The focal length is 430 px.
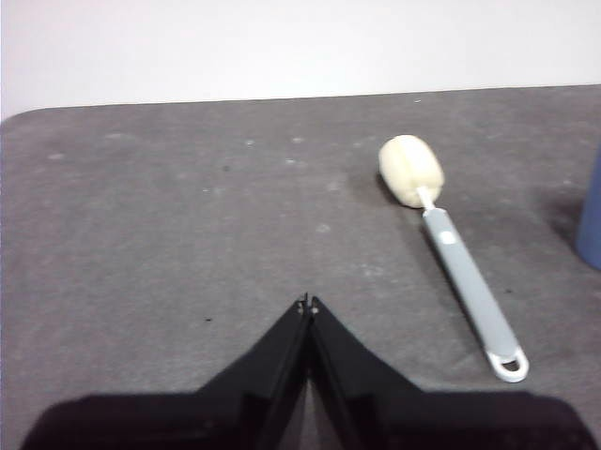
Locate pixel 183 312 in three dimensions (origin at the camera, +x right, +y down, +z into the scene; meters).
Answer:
(-0.087, 0.061, 0.298)

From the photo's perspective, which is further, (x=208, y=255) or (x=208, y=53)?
(x=208, y=53)

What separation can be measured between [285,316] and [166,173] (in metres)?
0.411

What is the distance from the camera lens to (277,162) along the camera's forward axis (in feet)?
1.691

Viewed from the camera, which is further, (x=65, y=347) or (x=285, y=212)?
(x=285, y=212)

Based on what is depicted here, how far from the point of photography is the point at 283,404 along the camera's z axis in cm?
8.7

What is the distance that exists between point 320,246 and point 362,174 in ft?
0.491

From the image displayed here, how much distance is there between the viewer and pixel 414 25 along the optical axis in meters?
0.705

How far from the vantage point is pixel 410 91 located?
76.4cm

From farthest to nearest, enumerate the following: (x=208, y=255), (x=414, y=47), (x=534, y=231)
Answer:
(x=414, y=47), (x=534, y=231), (x=208, y=255)

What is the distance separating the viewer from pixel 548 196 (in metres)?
0.439

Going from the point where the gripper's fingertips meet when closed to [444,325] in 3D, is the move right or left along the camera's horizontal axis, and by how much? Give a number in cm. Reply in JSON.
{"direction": "right", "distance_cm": 9.2}

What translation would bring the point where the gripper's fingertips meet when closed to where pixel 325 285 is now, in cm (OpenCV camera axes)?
(1.3, 1.8, 19.0)

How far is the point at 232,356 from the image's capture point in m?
0.265

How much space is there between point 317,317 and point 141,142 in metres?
0.526

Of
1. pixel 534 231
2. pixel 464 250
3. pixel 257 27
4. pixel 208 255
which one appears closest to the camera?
pixel 464 250

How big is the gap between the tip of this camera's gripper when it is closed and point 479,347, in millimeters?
183

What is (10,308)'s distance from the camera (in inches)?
11.84

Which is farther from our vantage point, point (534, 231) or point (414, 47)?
point (414, 47)

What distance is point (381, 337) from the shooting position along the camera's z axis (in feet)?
0.911

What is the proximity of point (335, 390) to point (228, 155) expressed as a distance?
478mm

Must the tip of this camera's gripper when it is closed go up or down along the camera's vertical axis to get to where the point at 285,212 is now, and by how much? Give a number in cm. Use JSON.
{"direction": "up", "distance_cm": 4.0}

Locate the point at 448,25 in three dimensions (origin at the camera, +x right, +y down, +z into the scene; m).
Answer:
(0.233, -0.333, 0.712)

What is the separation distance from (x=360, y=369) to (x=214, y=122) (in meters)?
0.597

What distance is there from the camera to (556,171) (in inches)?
19.23

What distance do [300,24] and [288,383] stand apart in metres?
0.688

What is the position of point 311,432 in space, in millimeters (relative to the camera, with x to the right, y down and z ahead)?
(2, 108, 223)
